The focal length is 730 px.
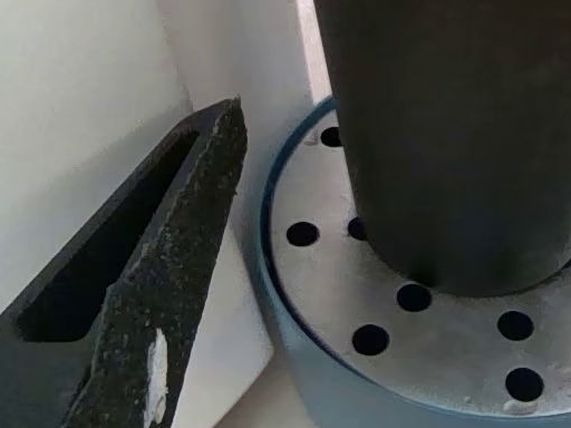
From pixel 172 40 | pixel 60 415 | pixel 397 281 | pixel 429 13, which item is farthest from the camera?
pixel 397 281

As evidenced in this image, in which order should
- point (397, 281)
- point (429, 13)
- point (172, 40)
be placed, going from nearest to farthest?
1. point (429, 13)
2. point (172, 40)
3. point (397, 281)

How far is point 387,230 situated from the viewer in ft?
0.54

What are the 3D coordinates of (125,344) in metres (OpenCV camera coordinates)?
(-0.017, 0.015, 0.089)

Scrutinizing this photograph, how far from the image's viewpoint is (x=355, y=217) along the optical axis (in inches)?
7.51

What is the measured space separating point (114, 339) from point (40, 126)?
46mm

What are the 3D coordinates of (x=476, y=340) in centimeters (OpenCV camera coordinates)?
(4.3, 2.9, 16.1)

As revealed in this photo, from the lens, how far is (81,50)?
118 mm

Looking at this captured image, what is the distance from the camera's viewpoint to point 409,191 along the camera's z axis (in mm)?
147

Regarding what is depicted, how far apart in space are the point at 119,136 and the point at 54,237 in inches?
0.79

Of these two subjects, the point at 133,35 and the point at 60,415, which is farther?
the point at 133,35

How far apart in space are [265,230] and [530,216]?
7.2cm

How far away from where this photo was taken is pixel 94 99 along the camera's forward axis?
12.4 centimetres

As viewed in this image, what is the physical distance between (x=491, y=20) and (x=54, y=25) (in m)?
0.06

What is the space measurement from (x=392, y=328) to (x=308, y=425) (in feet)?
0.17

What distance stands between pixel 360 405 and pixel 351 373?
0.47 inches

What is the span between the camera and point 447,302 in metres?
0.17

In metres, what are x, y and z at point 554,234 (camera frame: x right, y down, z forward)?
(0.058, 0.005, 0.152)

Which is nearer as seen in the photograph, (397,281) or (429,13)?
(429,13)

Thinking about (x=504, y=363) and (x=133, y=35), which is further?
(x=504, y=363)

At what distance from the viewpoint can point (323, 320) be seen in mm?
171

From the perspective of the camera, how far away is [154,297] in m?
0.10

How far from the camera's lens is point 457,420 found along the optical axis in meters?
0.15
